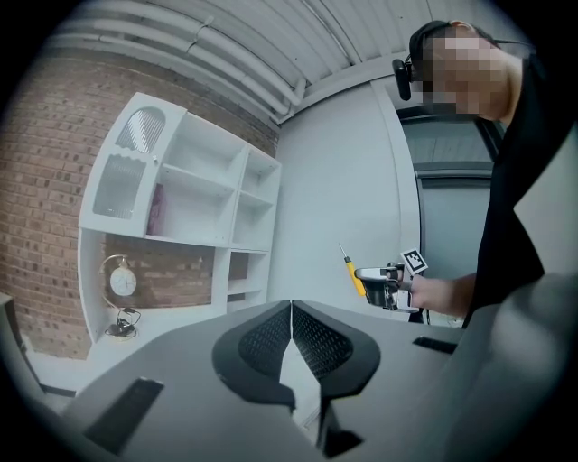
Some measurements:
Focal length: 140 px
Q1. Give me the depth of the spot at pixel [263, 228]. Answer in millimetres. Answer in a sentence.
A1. Seen from the camera, the spot at pixel [263, 228] lies at a depth of 979 mm.

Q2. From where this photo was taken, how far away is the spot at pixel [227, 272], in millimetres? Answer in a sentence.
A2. The range from the camera to the spot at pixel [227, 272] is 704 mm.

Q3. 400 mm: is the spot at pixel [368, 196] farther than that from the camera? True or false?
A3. true

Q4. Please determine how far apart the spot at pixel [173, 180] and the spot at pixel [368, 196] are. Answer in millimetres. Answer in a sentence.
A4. The Euclidean distance from the spot at pixel [173, 180] to the spot at pixel [368, 196] measures 1110 mm.

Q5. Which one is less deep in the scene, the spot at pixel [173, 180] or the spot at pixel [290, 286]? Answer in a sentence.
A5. Of the spot at pixel [290, 286] and the spot at pixel [173, 180], the one nearer the lens is the spot at pixel [173, 180].

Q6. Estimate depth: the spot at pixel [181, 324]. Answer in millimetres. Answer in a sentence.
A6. The spot at pixel [181, 324] lies at roughly 632 mm from the camera.

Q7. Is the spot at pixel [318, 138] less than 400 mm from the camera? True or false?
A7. false

